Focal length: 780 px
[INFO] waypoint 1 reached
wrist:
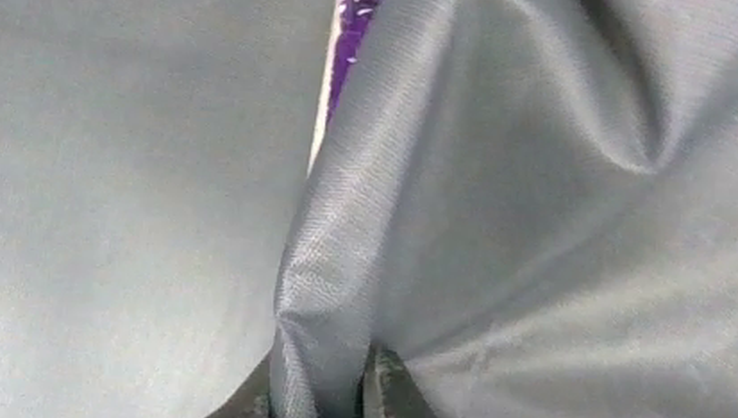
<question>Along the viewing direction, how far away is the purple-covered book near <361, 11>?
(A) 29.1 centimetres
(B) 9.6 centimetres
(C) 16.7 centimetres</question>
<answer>(C) 16.7 centimetres</answer>
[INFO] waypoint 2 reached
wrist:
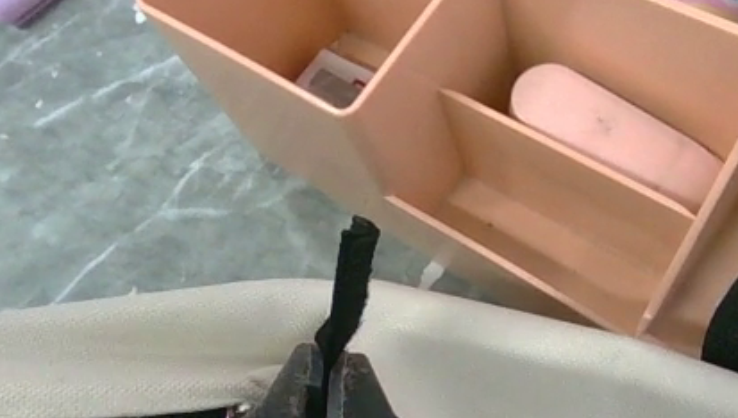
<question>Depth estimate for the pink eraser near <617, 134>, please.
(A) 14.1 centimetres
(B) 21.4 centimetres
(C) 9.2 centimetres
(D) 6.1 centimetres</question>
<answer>(B) 21.4 centimetres</answer>
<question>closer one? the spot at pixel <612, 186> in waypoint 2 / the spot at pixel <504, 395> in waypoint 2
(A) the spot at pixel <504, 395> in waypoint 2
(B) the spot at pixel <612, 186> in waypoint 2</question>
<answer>(A) the spot at pixel <504, 395> in waypoint 2</answer>
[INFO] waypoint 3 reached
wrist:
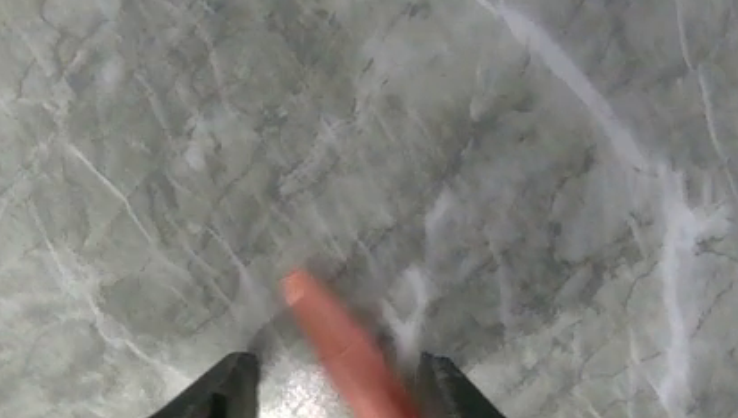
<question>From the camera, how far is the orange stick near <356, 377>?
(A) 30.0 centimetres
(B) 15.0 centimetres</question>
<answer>(B) 15.0 centimetres</answer>
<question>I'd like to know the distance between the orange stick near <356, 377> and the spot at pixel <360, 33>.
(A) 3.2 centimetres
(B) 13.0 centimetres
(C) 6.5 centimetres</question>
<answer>(C) 6.5 centimetres</answer>
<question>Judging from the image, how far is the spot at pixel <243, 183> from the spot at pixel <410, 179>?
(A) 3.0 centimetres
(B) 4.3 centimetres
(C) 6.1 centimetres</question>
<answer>(A) 3.0 centimetres</answer>
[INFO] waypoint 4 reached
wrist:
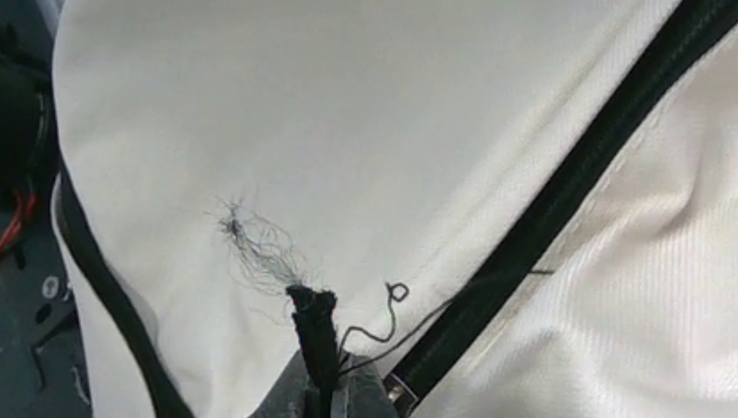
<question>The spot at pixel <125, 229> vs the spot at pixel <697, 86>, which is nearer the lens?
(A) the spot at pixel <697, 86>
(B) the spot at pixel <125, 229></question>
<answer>(A) the spot at pixel <697, 86></answer>
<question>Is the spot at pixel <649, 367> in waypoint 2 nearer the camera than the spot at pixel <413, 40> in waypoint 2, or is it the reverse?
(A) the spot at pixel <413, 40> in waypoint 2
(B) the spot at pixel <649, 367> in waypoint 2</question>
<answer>(B) the spot at pixel <649, 367> in waypoint 2</answer>
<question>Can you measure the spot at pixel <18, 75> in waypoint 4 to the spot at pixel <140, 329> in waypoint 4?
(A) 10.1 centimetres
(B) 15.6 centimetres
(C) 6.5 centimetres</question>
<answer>(B) 15.6 centimetres</answer>
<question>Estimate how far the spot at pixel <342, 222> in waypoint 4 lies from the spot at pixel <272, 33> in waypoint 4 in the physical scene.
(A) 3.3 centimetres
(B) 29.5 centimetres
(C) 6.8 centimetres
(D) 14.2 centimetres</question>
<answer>(C) 6.8 centimetres</answer>
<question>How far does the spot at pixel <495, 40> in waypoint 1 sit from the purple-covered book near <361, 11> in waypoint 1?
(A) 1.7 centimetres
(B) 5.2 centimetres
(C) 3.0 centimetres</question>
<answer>(C) 3.0 centimetres</answer>
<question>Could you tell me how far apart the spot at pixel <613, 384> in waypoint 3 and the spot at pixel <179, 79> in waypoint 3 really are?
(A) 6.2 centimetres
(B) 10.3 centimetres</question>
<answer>(B) 10.3 centimetres</answer>
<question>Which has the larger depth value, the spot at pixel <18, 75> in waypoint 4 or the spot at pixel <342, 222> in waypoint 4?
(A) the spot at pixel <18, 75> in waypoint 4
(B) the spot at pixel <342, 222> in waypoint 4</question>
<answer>(A) the spot at pixel <18, 75> in waypoint 4</answer>
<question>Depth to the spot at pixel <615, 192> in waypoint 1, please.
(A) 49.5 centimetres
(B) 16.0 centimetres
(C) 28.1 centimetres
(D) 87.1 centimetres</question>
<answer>(B) 16.0 centimetres</answer>
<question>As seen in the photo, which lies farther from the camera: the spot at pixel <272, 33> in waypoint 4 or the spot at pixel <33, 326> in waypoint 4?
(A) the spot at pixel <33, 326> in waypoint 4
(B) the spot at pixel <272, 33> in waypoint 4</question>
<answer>(A) the spot at pixel <33, 326> in waypoint 4</answer>
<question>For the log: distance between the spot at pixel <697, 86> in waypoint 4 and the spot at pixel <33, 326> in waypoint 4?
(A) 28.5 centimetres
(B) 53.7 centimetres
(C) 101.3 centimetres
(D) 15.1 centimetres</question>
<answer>(A) 28.5 centimetres</answer>
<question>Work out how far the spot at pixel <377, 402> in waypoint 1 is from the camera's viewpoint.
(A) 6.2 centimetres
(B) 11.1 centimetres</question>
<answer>(B) 11.1 centimetres</answer>
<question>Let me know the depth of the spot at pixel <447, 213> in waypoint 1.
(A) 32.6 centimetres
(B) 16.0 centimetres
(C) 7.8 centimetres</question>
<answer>(B) 16.0 centimetres</answer>
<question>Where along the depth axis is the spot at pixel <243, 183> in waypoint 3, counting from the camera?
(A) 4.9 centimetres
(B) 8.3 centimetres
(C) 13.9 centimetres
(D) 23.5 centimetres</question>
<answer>(C) 13.9 centimetres</answer>
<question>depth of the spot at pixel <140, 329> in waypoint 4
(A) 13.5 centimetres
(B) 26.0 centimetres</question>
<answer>(B) 26.0 centimetres</answer>
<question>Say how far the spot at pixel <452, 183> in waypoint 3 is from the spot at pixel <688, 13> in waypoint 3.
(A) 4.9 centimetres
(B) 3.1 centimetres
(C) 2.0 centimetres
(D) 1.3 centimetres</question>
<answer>(A) 4.9 centimetres</answer>
